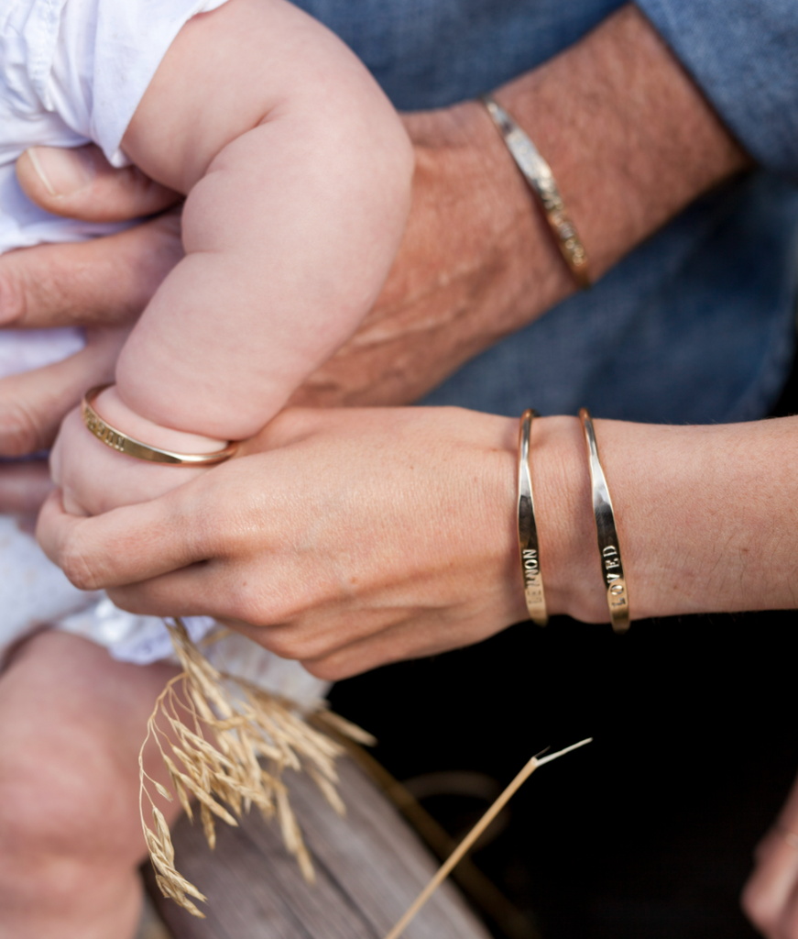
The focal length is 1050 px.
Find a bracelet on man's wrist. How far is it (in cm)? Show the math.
Location: (542, 189)
Edge pixels: (489, 94), (589, 284)
Size in the image = sqrt((589 - 489)^2 + (284 - 94)^2) = 215 px
Physical size: about 6.5 cm
Distance = focal length * physical size / size in the image = 1050 * 6.5 / 215 = 31.7 cm
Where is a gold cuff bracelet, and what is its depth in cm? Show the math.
Location: (606, 534)
Edge pixels: (585, 407), (623, 631)
Size in the image = sqrt((623 - 585)^2 + (631 - 407)^2) = 227 px
Physical size: about 5.2 cm
Distance = focal length * physical size / size in the image = 1050 * 5.2 / 227 = 24.1 cm
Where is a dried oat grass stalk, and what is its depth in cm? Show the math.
Location: (229, 759)
Edge pixels: (175, 900), (256, 687)
Size in the image = sqrt((256 - 175)^2 + (900 - 687)^2) = 228 px
Physical size: about 5.9 cm
Distance = focal length * physical size / size in the image = 1050 * 5.9 / 228 = 27.2 cm
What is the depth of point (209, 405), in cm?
25.3
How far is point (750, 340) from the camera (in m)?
0.397
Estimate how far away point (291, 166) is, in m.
0.239
